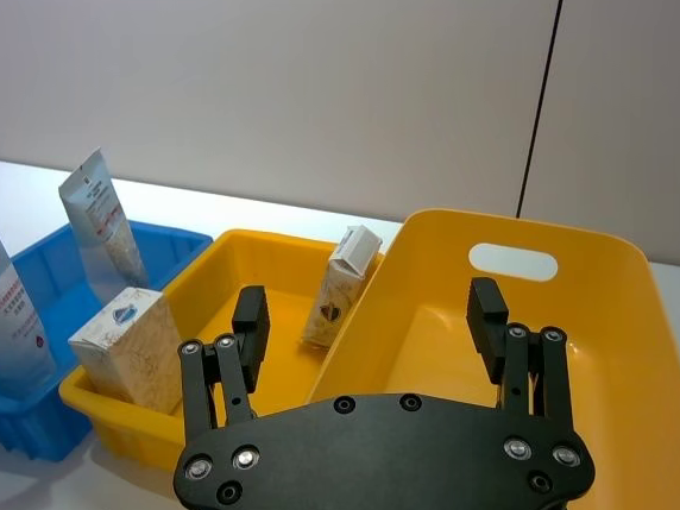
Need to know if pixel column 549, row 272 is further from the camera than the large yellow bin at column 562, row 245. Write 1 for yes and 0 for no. 1
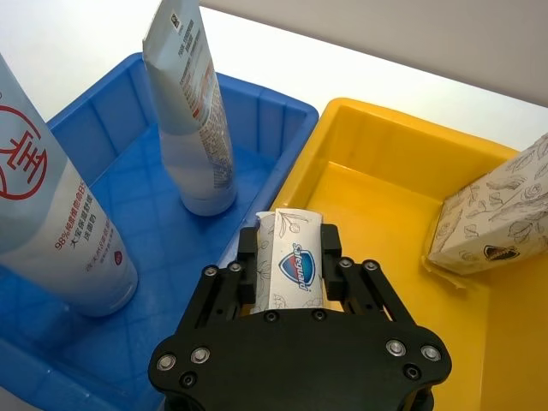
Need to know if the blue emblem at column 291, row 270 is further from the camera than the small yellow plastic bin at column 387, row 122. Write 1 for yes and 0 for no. 0
